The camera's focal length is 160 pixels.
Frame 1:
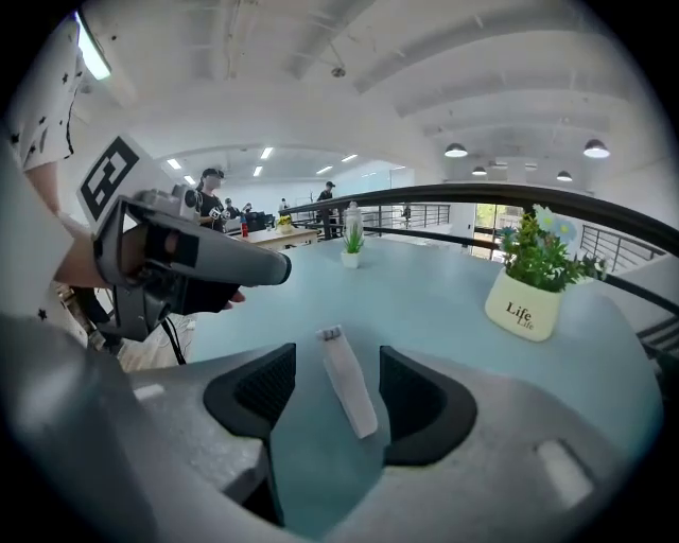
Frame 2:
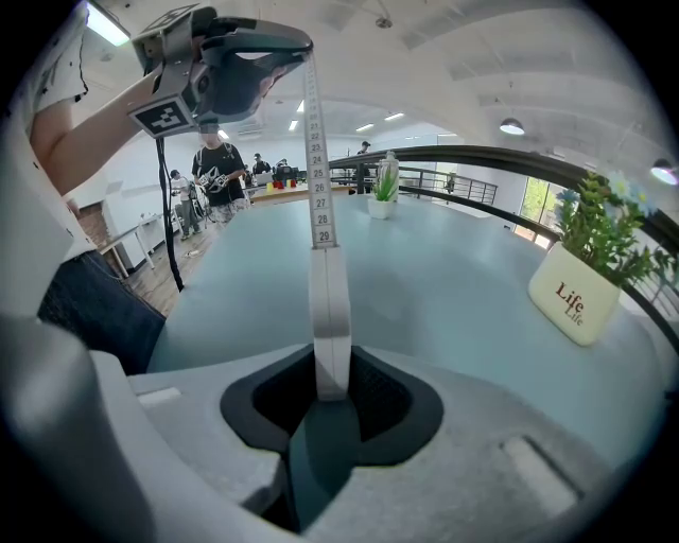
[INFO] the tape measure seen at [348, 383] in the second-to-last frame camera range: 11.7 centimeters
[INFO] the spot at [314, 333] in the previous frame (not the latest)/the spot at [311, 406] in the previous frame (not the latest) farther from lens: the spot at [314, 333] in the previous frame (not the latest)
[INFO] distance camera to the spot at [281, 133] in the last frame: 440.8 centimeters
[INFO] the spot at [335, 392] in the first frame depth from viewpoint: 14.2 centimeters
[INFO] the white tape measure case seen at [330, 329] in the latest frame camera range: 8.8 centimeters
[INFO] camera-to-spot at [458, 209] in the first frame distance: 507.1 centimeters
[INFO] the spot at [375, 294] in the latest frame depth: 16.5 centimeters
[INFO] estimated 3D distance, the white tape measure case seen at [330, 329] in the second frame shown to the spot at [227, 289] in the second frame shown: 16.7 centimeters
